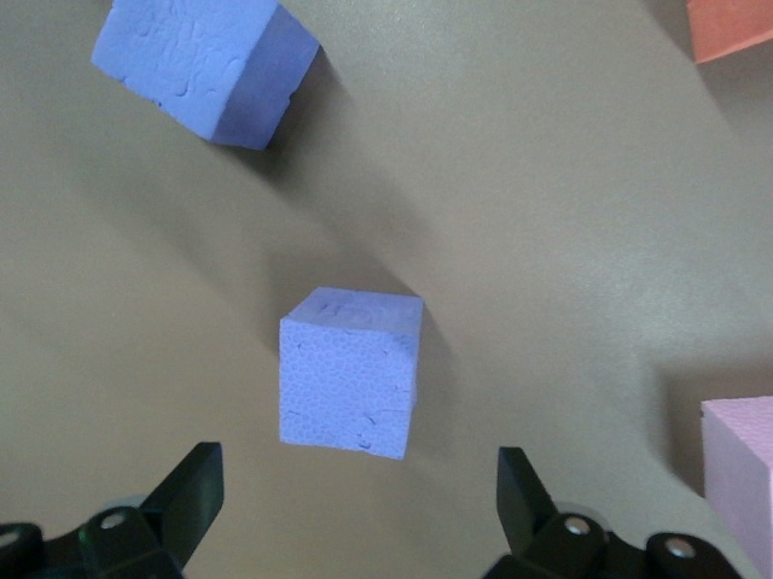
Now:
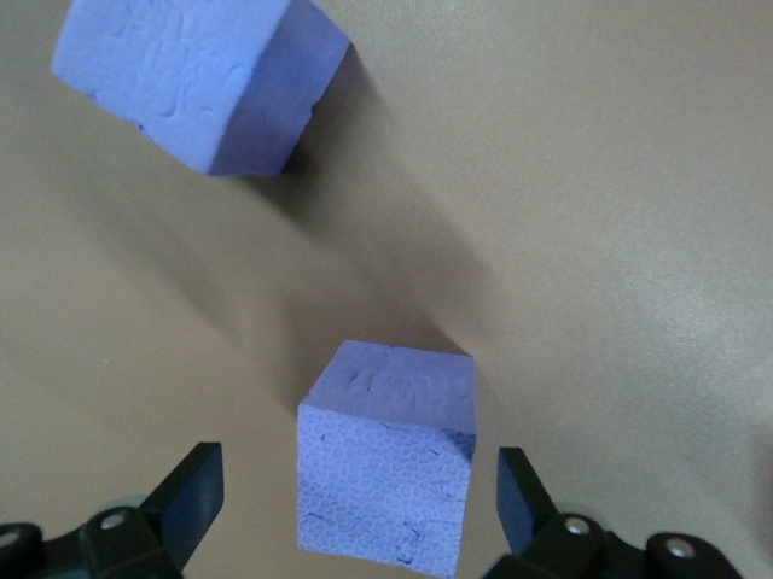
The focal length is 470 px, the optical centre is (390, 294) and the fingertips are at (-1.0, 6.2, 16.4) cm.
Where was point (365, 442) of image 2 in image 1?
[331, 347]
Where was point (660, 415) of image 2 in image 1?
[570, 341]
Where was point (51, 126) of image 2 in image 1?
[72, 111]
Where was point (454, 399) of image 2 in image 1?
[403, 319]
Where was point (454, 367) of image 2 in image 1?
[405, 303]
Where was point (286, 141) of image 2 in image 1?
[270, 121]
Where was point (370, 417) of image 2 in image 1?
[335, 327]
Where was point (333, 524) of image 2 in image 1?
[308, 418]
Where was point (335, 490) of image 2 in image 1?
[309, 389]
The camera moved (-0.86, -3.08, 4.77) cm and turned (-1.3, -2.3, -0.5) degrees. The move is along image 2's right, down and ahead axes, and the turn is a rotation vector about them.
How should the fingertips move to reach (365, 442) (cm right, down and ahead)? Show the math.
Same point in image 1: (331, 347)
Lens distortion: small
Without the rotation = (331, 347) rotated by (1.3, 2.3, 0.5) degrees = (350, 336)
Shift in y = 336 - 442 = -106 px
Pixels from centre = 336 - 294 = 42 px
Depth = (focal length * move down - pixels from centre * move ahead) / shift = (470 * (-3.08) - 42 * 4.77) / (-106) = (-1447.6 - 200.34) / (-106) = -1647.94 / (-106) = 15.5 cm
Right of the camera = (x - centre x) * depth / focal length = (365 - 390) * 15.5 / 470 = -0.8 cm
Down from the camera = (y - centre y) * depth / focal length = (442 - 294) * 15.5 / 470 = 4.9 cm
From the fingertips = (right, down, depth) - fingertips = (-0.8, 4.9, 15.5) - (-1.0, 6.2, 16.4) = (0.2, -1.3, -0.9) cm
Between the fingers? maybe
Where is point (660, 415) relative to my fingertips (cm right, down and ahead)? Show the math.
Same point in image 1: (570, 341)
Lens distortion: small
Without the rotation = (570, 341) rotated by (1.3, 2.3, 0.5) degrees = (591, 333)
Shift in y = 333 - 415 = -82 px
Pixels from centre = 333 - 294 = 39 px
Depth = (focal length * move down - pixels from centre * move ahead) / shift = (470 * (-3.08) - 39 * 4.77) / (-82) = (-1447.6 - 186.03) / (-82) = -1633.63 / (-82) = 19.9 cm
Right of the camera = (x - centre x) * depth / focal length = (660 - 390) * 19.9 / 470 = 11.4 cm
Down from the camera = (y - centre y) * depth / focal length = (415 - 294) * 19.9 / 470 = 5.1 cm
From the fingertips = (right, down, depth) - fingertips = (11.4, 5.1, 19.9) - (-1.0, 6.2, 16.4) = (12.4, -1.1, 3.5) cm
Between the fingers? no
